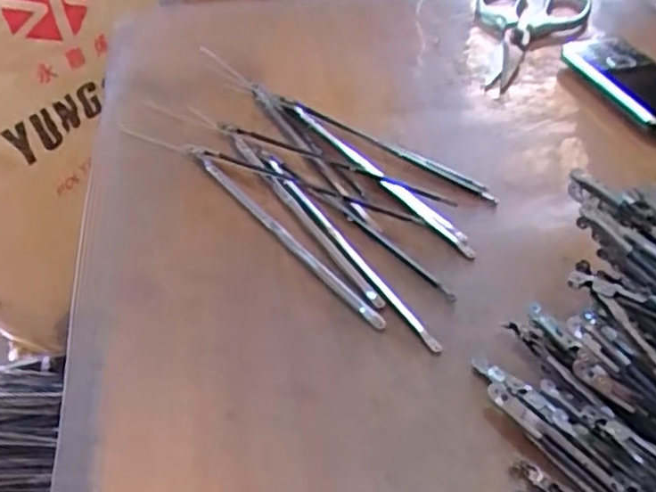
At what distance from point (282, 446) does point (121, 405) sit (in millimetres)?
72

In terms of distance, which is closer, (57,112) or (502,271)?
(502,271)

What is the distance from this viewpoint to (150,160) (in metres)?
0.440

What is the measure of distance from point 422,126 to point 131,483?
0.293m

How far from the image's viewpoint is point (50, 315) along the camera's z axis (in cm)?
94.6

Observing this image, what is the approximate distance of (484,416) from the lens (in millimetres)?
282

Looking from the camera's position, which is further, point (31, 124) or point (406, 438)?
point (31, 124)

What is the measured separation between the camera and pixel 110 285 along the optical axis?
34.9 cm

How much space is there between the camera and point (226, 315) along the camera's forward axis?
331 mm

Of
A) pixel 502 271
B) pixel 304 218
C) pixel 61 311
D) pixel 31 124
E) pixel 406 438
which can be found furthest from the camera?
pixel 61 311

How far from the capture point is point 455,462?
26.4 cm

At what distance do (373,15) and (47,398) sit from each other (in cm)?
61.7

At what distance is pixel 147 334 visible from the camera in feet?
1.062

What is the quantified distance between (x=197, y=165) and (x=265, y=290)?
0.402 ft

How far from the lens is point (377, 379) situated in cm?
29.8

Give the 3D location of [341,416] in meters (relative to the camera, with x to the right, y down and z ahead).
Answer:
(0.006, 0.072, 0.284)

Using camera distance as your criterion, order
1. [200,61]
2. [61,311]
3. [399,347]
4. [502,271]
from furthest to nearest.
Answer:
[61,311]
[200,61]
[502,271]
[399,347]

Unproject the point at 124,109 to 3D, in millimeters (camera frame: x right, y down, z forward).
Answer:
(-144, -97, 484)

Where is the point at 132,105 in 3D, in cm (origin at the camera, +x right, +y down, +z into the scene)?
(-13.8, -9.9, 48.2)

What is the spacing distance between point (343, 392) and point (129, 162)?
231 mm

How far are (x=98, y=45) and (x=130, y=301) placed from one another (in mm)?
627

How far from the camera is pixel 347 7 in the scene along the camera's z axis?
601 millimetres

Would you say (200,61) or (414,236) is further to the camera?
(200,61)
